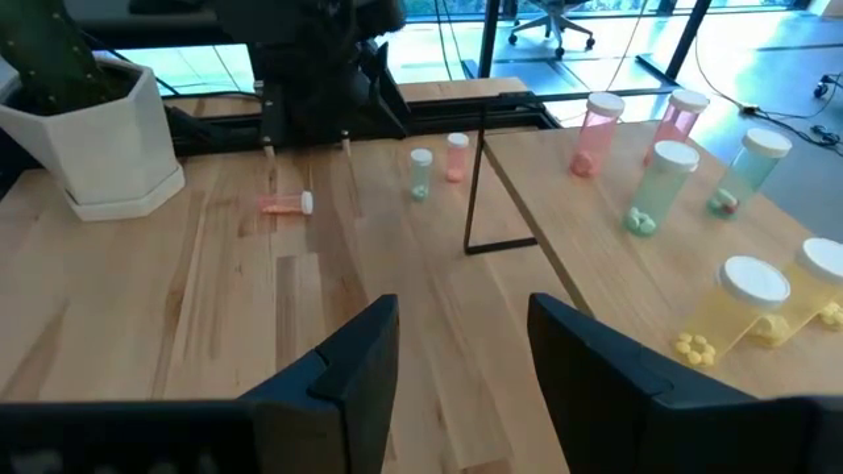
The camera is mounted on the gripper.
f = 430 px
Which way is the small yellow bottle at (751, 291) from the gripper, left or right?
right
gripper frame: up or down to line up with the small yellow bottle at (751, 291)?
down
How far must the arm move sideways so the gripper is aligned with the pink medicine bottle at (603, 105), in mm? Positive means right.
113
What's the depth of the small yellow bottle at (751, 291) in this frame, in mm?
182
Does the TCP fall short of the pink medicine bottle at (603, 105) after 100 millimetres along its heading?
yes
